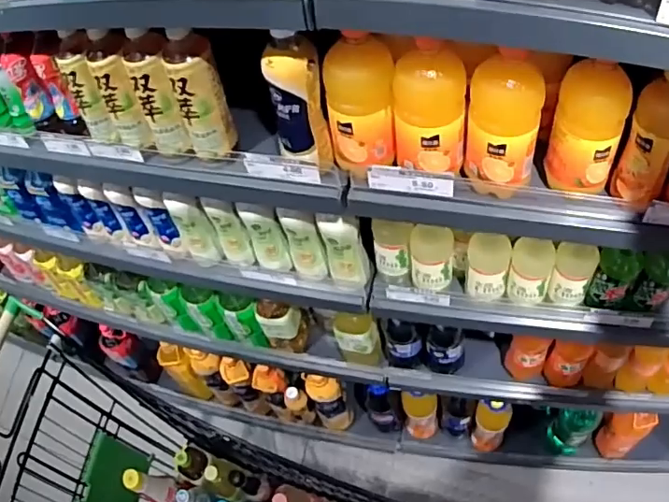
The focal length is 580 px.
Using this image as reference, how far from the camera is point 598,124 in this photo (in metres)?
0.554

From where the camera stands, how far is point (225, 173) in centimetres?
76.3

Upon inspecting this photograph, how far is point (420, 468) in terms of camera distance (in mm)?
1532

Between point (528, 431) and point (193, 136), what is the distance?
119.0cm

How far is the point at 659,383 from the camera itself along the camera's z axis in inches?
39.68

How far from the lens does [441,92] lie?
58.2 centimetres

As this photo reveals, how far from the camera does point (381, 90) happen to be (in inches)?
23.97

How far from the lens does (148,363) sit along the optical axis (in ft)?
5.225

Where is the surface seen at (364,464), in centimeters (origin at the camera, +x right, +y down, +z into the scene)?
(6.1, 61.4, 159.2)

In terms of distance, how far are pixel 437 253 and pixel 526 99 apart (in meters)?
0.321

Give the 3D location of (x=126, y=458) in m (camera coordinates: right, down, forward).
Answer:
(-0.446, 0.416, 1.070)

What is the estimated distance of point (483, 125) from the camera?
1.920 ft

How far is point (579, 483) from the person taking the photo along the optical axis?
4.812 ft

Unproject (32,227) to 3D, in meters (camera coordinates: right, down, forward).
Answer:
(-0.671, -0.033, 1.132)
